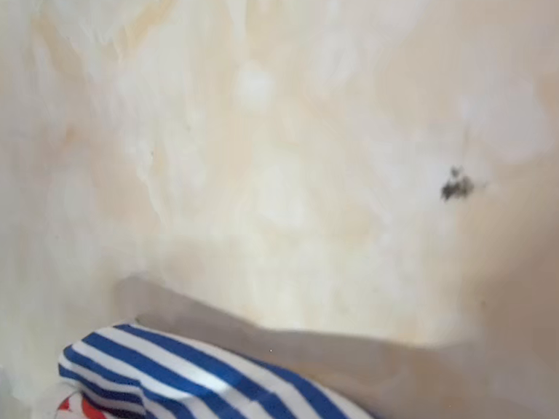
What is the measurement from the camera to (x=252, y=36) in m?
0.151

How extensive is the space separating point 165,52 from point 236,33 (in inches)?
1.74

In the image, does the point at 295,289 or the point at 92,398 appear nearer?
the point at 295,289

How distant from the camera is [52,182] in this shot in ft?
1.013

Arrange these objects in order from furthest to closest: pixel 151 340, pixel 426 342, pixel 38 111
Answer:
1. pixel 38 111
2. pixel 151 340
3. pixel 426 342

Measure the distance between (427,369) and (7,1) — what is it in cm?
31.3

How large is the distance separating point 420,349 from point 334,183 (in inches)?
1.83

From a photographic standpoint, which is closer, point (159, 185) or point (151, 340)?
point (151, 340)

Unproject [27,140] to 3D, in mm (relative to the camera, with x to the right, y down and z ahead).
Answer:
(-140, -37, 332)

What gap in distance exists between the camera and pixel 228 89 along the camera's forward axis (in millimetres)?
164

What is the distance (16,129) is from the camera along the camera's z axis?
0.348m

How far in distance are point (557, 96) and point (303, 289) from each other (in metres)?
0.090

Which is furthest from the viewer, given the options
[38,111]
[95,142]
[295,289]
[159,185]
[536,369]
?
[38,111]

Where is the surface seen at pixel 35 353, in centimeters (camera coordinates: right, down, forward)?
(-16.4, 9.7, 39.5)

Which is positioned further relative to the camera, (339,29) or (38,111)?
(38,111)

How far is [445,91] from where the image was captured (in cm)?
10.1

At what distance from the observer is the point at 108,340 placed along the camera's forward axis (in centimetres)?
20.1

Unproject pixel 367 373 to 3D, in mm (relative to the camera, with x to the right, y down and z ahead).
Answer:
(24, 42, 130)

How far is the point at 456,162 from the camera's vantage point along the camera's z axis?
0.100 meters

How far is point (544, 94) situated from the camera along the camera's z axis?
0.083 metres

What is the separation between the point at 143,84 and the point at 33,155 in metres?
0.146

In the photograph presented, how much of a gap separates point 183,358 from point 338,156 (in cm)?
8.9

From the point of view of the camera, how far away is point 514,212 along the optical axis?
0.091 metres
